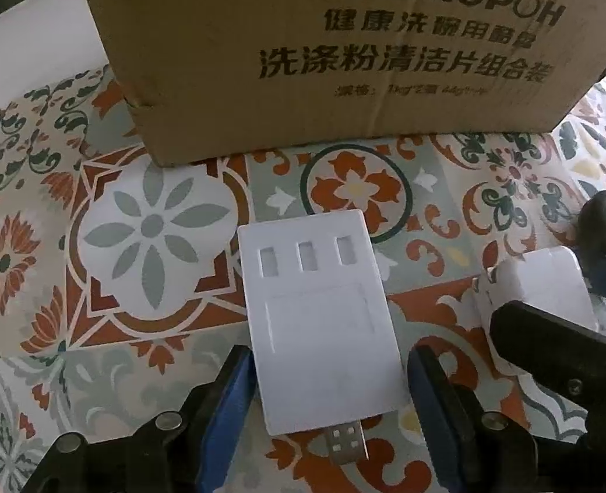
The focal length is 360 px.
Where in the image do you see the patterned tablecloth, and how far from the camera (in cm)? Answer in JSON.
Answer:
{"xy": [150, 240], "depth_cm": 14.6}

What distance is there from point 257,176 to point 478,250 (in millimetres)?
106

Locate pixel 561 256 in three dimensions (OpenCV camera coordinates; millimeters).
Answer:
(102, 3, 115)

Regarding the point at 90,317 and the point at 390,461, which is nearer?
the point at 390,461

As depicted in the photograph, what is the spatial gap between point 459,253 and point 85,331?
16.5cm

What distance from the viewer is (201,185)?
6.23 inches

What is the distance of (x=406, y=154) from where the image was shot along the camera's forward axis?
0.169 m

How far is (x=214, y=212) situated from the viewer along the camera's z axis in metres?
0.152

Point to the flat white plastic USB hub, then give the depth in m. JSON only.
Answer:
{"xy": [320, 317], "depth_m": 0.118}

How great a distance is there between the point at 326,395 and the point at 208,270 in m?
0.068

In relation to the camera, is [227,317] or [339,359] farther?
[227,317]

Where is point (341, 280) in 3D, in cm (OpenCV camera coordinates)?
(1.3, 1.2, 12.4)

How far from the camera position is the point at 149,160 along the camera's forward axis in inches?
6.46

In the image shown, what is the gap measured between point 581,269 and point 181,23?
0.674 feet

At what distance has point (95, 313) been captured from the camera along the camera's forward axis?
132 millimetres

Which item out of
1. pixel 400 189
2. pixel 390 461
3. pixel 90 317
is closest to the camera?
pixel 390 461

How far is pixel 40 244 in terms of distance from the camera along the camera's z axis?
144 mm

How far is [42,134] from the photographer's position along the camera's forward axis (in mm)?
176

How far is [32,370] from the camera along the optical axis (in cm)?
11.9
